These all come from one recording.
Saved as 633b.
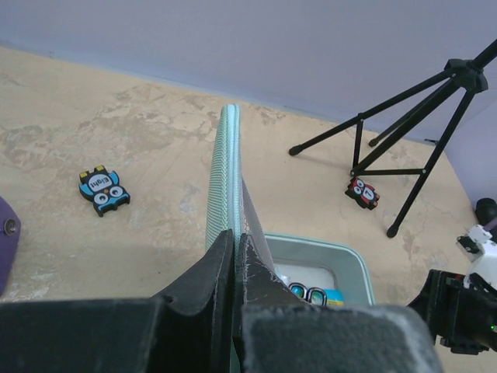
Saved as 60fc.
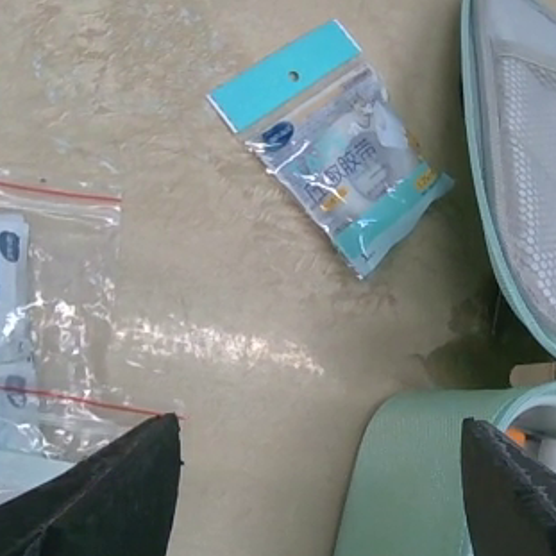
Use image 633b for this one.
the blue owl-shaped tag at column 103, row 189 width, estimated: 52 mm
